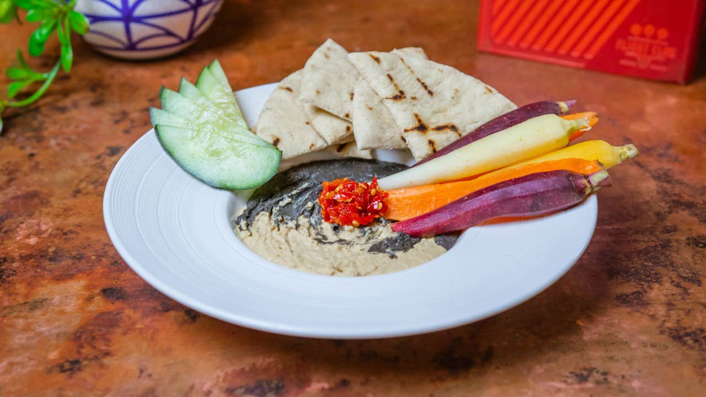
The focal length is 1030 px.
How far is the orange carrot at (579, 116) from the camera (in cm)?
54.6
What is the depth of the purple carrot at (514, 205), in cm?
49.6
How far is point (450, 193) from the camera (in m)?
0.531
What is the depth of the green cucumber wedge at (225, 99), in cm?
59.9
